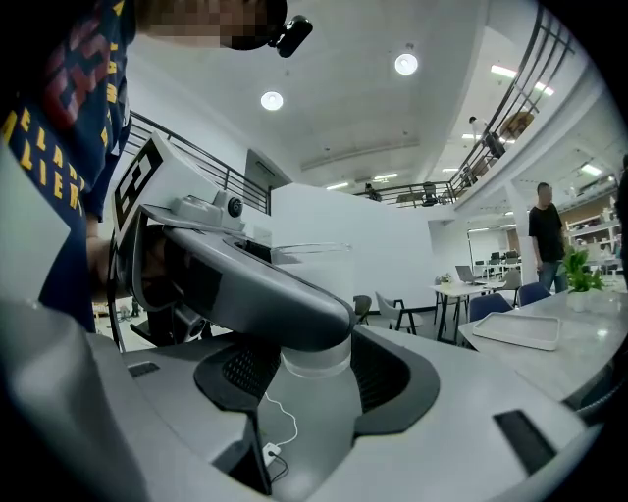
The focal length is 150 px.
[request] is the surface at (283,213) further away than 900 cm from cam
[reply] No.
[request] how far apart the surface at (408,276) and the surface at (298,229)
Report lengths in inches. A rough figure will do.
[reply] ~114 in.
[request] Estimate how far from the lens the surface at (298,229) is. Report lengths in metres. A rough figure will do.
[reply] ~3.88 m.
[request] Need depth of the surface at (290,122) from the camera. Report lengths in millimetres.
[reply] ~4181 mm.
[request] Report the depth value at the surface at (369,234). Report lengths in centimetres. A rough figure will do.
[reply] ~327 cm.
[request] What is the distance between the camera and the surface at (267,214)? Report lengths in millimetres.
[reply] ~4309 mm.
